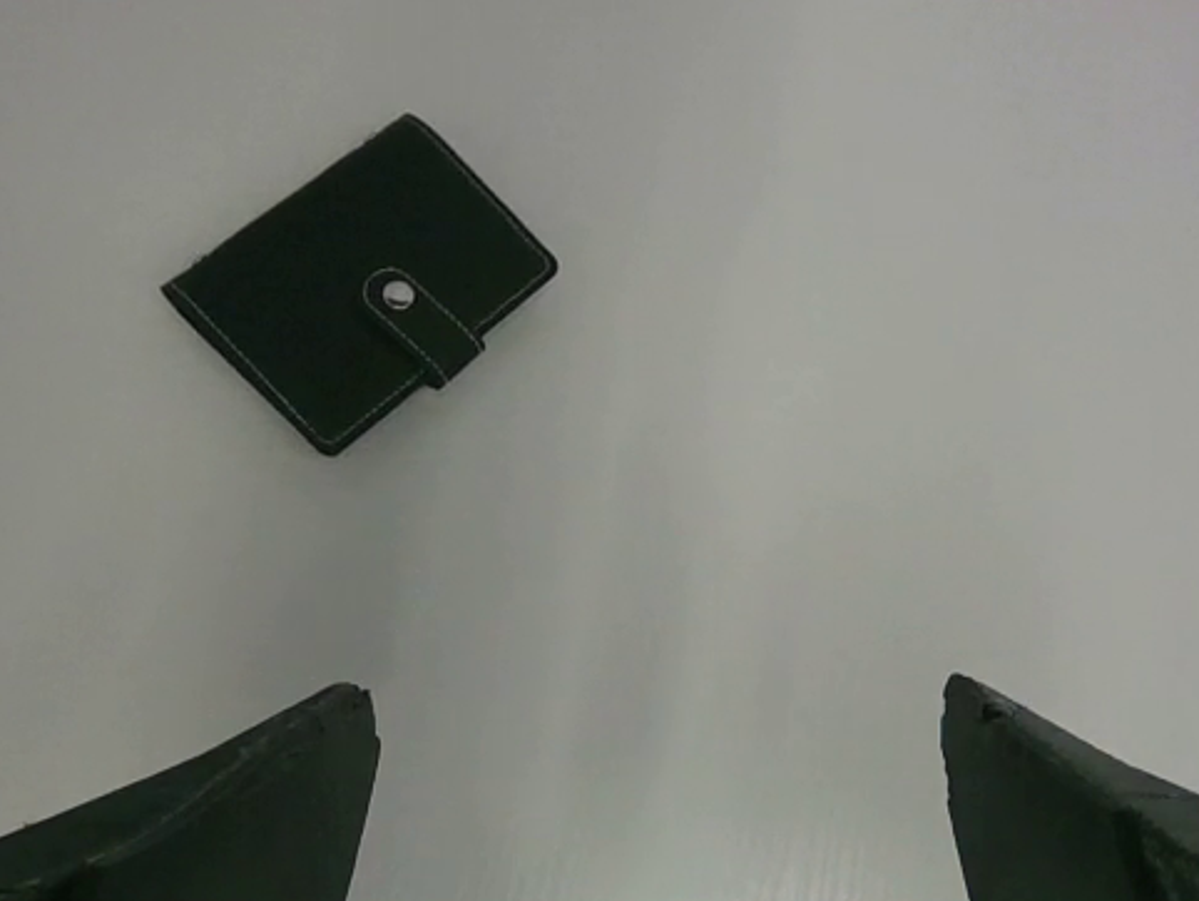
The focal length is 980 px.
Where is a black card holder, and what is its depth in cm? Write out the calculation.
Pixel: (361, 292)
Edge pixels: (249, 379), (488, 188)
Size in the image = √((488 − 249)² + (379 − 188)²) = 306 px
Actual size ≈ 10.5 cm
Distance from the camera = focal length × actual size / size in the image = 980 × 10.5 / 306 = 33.6 cm
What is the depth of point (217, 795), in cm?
9.8
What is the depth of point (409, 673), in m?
0.31
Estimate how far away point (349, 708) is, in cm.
13.6
